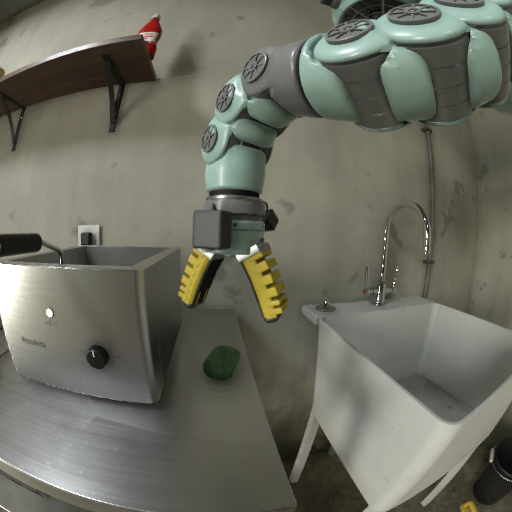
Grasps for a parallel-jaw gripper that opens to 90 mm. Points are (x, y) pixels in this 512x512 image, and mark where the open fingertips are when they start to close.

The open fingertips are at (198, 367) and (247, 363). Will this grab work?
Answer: Yes

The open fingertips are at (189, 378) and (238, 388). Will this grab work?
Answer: No

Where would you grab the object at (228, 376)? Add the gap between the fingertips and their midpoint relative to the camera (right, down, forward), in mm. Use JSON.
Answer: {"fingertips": [[201, 363], [245, 368]], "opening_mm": 79, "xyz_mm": [-58, 195, 382]}

